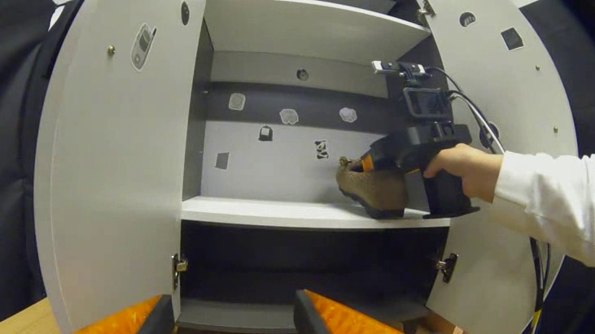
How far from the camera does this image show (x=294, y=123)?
0.696 meters

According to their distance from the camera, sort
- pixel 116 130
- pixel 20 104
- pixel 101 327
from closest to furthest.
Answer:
pixel 101 327 < pixel 116 130 < pixel 20 104

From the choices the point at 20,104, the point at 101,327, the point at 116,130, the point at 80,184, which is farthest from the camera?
the point at 20,104

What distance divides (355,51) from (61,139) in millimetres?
726

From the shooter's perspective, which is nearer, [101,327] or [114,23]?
[101,327]

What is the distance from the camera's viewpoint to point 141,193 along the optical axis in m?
0.216

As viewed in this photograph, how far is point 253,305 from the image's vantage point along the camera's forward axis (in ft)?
1.376

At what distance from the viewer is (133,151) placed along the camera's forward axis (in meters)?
0.196

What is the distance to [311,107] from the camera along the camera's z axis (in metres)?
0.703

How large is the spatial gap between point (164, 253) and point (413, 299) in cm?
49.8

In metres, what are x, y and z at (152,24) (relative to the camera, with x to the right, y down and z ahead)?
(-0.133, -0.167, 0.195)

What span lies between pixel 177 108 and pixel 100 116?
7.76 inches

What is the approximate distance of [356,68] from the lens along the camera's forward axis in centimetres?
72.3

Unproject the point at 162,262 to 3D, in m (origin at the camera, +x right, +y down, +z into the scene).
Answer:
(-0.165, 0.140, 0.276)

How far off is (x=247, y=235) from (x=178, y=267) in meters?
0.306

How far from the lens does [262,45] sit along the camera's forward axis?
64.6 centimetres

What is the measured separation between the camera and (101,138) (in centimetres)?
14.0

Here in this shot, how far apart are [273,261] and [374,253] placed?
28.8 cm

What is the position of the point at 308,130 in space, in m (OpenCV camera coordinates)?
(0.033, -0.112, 0.704)

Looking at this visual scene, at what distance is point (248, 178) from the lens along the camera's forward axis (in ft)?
2.231

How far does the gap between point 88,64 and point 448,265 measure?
0.566 metres

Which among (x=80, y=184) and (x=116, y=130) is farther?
(x=116, y=130)

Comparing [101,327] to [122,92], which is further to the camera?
[122,92]
